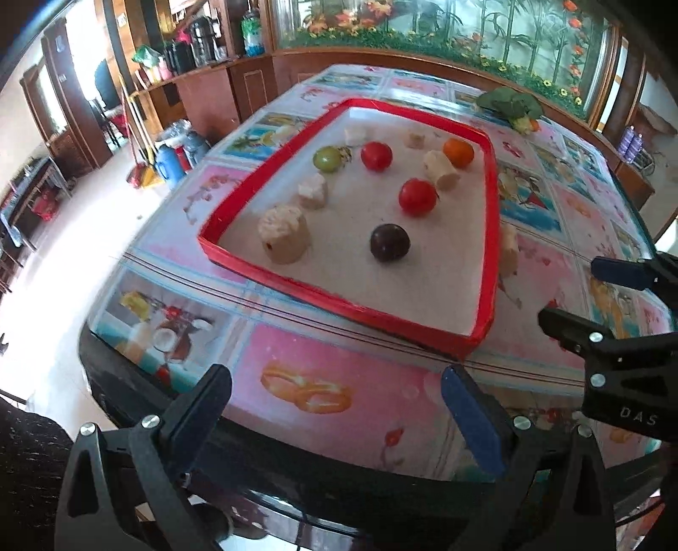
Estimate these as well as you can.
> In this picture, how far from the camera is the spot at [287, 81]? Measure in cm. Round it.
106cm
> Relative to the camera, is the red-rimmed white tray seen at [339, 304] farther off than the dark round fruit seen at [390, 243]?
No
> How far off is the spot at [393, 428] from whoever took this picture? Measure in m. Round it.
0.13m
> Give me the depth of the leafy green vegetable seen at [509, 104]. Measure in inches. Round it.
12in
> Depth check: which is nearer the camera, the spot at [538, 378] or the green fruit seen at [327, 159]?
The spot at [538, 378]
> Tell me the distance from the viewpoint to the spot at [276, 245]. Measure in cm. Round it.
17cm
